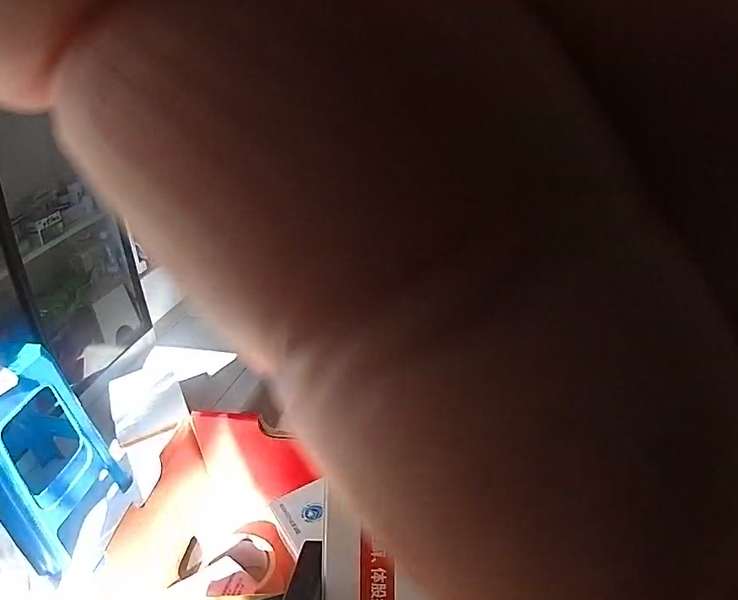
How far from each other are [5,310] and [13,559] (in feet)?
2.167

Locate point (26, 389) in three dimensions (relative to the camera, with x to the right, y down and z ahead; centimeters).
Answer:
(-68.0, 13.5, 85.4)

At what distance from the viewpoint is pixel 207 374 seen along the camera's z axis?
1502mm

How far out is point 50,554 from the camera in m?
0.843

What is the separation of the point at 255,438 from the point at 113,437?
103.9 centimetres

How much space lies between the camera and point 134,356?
1627mm

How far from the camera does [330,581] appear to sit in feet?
0.267

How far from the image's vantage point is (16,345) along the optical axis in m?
0.949

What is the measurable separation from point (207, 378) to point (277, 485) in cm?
122.2

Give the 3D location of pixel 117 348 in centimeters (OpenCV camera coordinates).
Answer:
(-83.7, 12.6, 158.3)

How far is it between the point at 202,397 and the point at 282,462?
3.806 ft

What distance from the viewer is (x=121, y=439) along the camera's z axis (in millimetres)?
992

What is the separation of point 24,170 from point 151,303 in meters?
0.677

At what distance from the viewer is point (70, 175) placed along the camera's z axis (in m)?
1.428

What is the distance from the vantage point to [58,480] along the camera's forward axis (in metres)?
0.934

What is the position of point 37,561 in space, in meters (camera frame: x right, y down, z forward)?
(-0.722, 0.500, 0.829)

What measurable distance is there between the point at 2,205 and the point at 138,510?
118.5cm

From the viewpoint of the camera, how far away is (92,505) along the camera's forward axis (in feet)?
3.299
